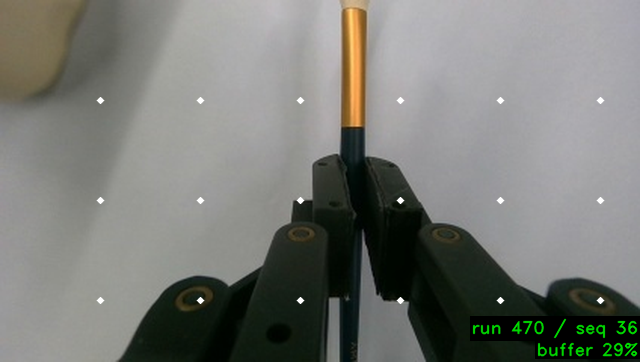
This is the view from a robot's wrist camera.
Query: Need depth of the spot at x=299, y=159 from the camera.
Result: It's about 12.6 cm away.
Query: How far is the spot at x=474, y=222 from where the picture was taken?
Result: Estimated at 12.8 cm.
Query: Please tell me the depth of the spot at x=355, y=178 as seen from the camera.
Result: 10.3 cm from the camera.
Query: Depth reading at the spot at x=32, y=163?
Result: The depth is 12.4 cm.
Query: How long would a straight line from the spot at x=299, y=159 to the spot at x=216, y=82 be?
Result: I'd say 4.3 cm.
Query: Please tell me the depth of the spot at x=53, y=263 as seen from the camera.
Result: Its depth is about 12.7 cm.
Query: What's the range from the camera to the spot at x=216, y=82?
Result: About 12.4 cm from the camera.
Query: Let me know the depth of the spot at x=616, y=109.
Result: It's about 12.7 cm away.
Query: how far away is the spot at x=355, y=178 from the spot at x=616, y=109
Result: About 11.1 cm apart.
